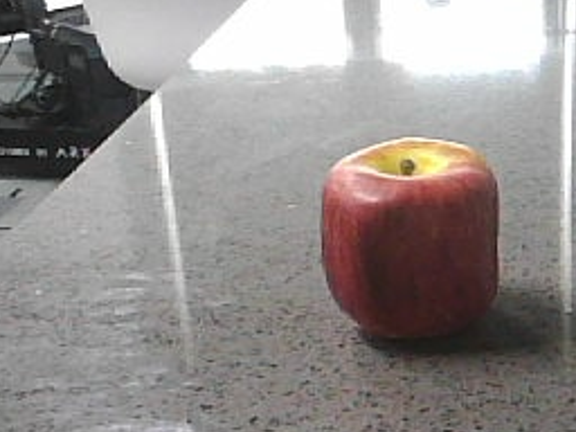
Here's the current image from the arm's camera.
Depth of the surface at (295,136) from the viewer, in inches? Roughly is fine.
27
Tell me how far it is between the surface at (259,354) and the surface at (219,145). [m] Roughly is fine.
0.28
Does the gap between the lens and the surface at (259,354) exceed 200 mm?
Yes.
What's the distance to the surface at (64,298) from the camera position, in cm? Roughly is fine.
48
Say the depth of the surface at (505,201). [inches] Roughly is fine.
22
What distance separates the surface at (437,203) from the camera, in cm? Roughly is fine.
39
